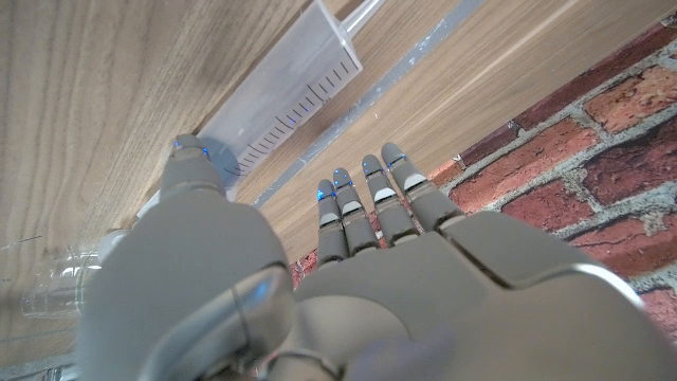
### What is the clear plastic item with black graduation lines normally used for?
It looks like a large syringe, which is normally used to draw up, measure and dispense liquids.

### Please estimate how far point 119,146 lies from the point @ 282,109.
Just about 14.9cm.

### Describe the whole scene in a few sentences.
A grey robotic hand with its thumb and fingers extended is seen from the wrist over a wood-grain surface. A large clear syringe with dark markings lies near the thumb, and a clear container is at the left. A red brick pattern with pale mortar fills the right side.

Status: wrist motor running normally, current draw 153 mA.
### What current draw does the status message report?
153 mA

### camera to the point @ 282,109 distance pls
Close to 16.1cm.

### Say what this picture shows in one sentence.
The picture shows a grey robotic hand reaching towards a large clear syringe on a wood-grain surface, with a red brick pattern to the right.

